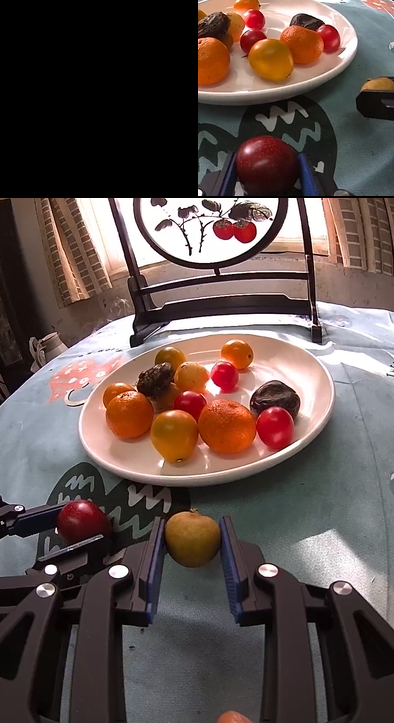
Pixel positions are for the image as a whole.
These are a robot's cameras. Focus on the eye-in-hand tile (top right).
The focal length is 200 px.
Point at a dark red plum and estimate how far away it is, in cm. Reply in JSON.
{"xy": [267, 166], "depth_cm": 10.0}
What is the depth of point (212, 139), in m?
0.150
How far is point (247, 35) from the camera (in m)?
0.199
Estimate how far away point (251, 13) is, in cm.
23.8
